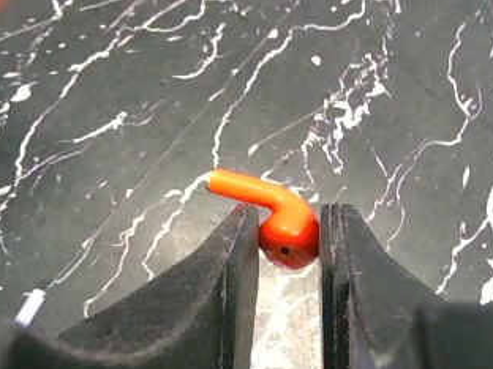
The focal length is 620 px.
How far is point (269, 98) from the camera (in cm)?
32.3
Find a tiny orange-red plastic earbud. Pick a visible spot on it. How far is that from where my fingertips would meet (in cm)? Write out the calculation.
Where the fingertips would meet: at (291, 214), depth ≈ 14.9 cm
Tiny orange-red plastic earbud: at (289, 232), depth ≈ 14.1 cm
Forward = object depth - fingertip depth = 14.1 - 14.9 = -0.8 cm
Right of the fingertips ≈ 0.0 cm
Down from the fingertips ≈ 0.3 cm
Distance = √(forward² + right² + down²) = √((-0.8)² + 0.0² + 0.3²) = 0.9 cm
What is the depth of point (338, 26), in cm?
34.4
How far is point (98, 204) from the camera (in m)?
0.288
